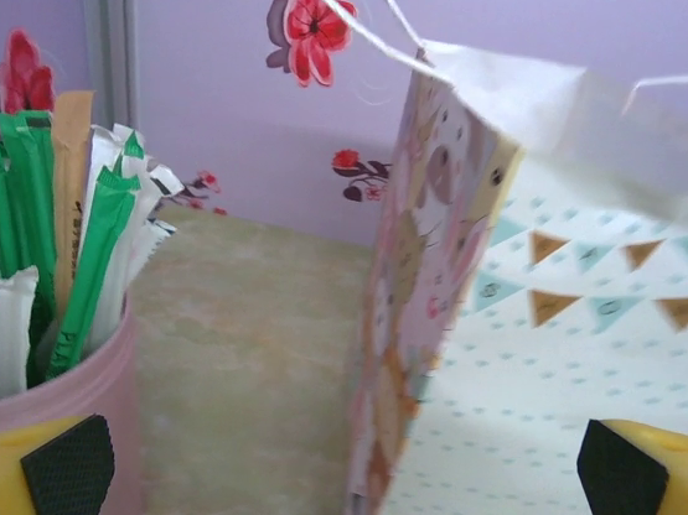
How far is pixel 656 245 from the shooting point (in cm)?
15.3

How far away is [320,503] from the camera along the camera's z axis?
1.047 feet

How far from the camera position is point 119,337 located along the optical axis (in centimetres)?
20.4

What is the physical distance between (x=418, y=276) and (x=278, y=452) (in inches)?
7.85

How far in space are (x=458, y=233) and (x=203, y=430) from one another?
0.26m

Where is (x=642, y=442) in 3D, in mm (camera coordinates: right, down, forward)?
(48, 30, 78)

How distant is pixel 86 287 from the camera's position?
175mm

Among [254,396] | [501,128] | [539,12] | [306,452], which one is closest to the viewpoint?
[501,128]

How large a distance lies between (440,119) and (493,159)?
0.204 ft

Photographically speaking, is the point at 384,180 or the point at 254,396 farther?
the point at 384,180

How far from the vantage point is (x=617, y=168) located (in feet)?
0.87

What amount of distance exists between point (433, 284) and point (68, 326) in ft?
0.46

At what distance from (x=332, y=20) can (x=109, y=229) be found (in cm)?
40.0

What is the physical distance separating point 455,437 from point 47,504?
0.16 meters

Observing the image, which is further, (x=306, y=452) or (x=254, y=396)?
(x=254, y=396)

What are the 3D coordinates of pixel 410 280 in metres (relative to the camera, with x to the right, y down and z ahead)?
(0.031, 0.011, 0.228)

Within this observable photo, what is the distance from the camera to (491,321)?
0.17 meters

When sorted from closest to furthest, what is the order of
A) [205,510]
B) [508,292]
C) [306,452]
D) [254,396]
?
1. [508,292]
2. [205,510]
3. [306,452]
4. [254,396]

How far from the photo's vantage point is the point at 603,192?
146 millimetres

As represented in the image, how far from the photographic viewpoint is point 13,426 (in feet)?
0.55

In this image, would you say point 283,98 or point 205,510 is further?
point 283,98

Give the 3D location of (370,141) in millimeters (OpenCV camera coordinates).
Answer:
(29, -130, 546)

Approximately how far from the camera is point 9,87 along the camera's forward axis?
40.3 cm
